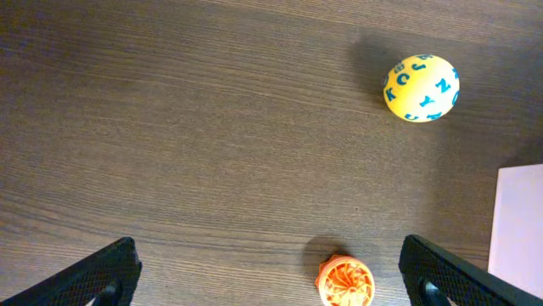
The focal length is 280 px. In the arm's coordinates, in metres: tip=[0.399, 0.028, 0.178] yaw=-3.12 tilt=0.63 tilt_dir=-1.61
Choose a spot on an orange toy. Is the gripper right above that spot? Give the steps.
Orange toy: at (345, 285)
Spot straight below the gripper: (262, 218)
Offset right in the picture ≈ 0.076 m
Offset up in the picture ≈ -0.057 m
Picture right, in the arm's axes = (cos(yaw), sin(yaw)) = (cos(-3.12), sin(-3.12)) = (-1.000, -0.022)
Picture up, in the arm's axes = (-sin(yaw), cos(yaw)) = (0.022, -1.000)
Move = offset right × picture right + offset up × picture up = 0.076 × (-1.000, -0.022) + (-0.057) × (0.022, -1.000) = (-0.077, 0.055) m
Target = tip + move = (0.399, 0.028) + (-0.077, 0.055) = (0.322, 0.083) m
Length of the move = √((-0.077)² + 0.055²) = 0.095 m
Lined up (within 0.02 m)? 0.095 ≥ 0.02, so no
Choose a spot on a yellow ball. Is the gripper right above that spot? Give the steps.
Yellow ball: at (421, 88)
Spot straight below the gripper: (262, 218)
Offset right in the picture ≈ 0.140 m
Offset up in the picture ≈ 0.119 m
Picture right, in the arm's axes = (cos(yaw), sin(yaw)) = (cos(-3.12), sin(-3.12)) = (-1.000, -0.022)
Picture up, in the arm's axes = (-sin(yaw), cos(yaw)) = (0.022, -1.000)
Move = offset right × picture right + offset up × picture up = 0.140 × (-1.000, -0.022) + 0.119 × (0.022, -1.000) = (-0.137, -0.122) m
Target = tip + move = (0.399, 0.028) + (-0.137, -0.122) = (0.262, -0.094) m
Length of the move = √((-0.137)² + (-0.122)²) = 0.183 m
Lined up (within 0.02 m)? 0.183 ≥ 0.02, so no
